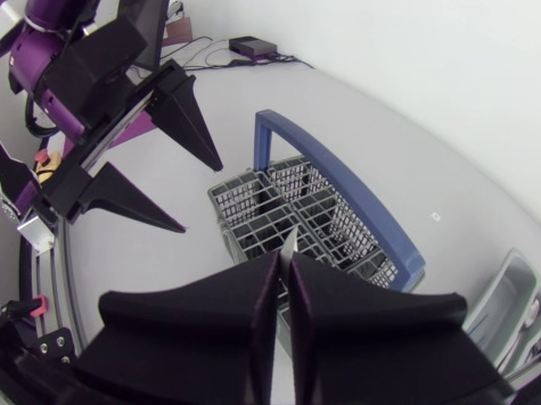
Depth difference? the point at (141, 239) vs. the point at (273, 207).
10.2 cm
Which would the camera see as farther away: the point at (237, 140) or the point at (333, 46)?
the point at (333, 46)
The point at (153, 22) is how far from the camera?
67.0 cm
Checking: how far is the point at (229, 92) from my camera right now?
73.6 cm
